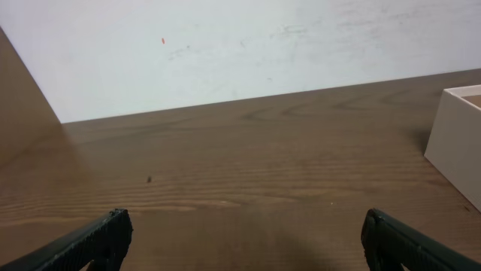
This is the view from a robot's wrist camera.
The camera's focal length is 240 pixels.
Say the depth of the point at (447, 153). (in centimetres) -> 30.1cm.
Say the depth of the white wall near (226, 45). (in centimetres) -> 54.6cm.
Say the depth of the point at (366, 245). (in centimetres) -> 9.2cm.
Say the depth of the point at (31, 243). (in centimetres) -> 31.9cm.
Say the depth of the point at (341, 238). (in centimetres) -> 26.2cm.
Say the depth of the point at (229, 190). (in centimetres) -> 35.1cm.
